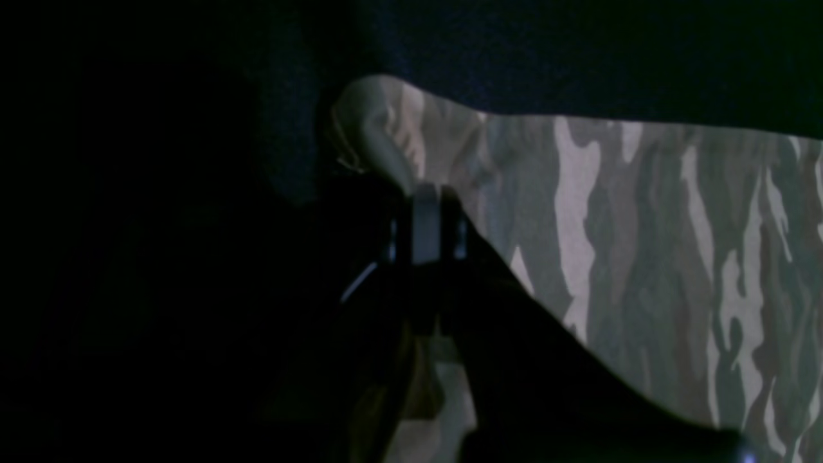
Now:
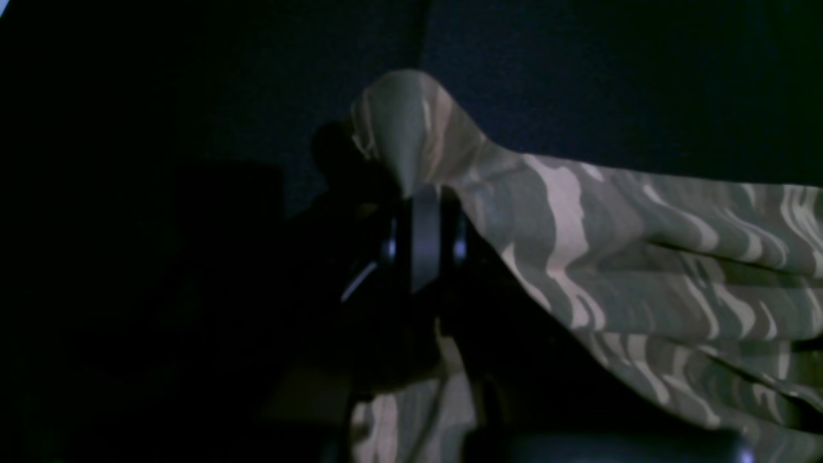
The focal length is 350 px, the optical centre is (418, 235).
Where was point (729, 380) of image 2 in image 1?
out of view
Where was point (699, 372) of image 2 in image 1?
out of view
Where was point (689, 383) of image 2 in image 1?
out of view
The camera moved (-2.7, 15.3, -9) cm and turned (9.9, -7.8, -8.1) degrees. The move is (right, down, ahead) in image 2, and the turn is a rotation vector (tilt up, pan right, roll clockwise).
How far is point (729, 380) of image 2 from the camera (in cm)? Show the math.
Match in image 1: out of view, so can't triangulate
Estimated depth ~ 17.6 cm
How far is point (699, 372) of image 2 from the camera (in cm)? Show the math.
Match in image 1: out of view, so can't triangulate
Estimated depth ~ 17.3 cm
